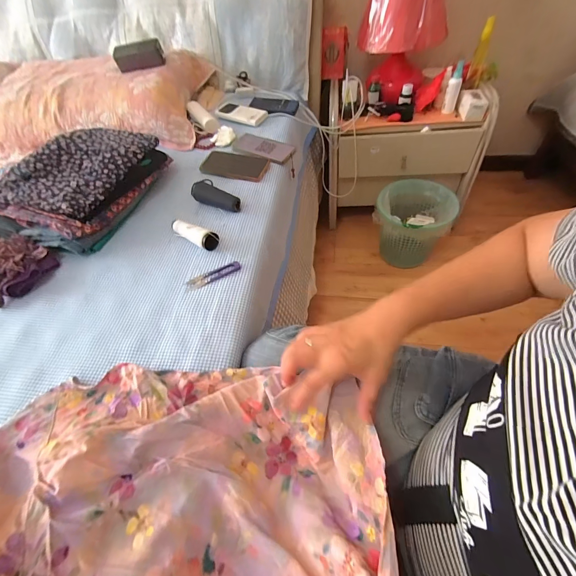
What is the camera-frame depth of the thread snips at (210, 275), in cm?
53.0
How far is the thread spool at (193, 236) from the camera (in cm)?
56.9
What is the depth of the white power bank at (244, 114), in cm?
84.6
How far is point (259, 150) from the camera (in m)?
0.744
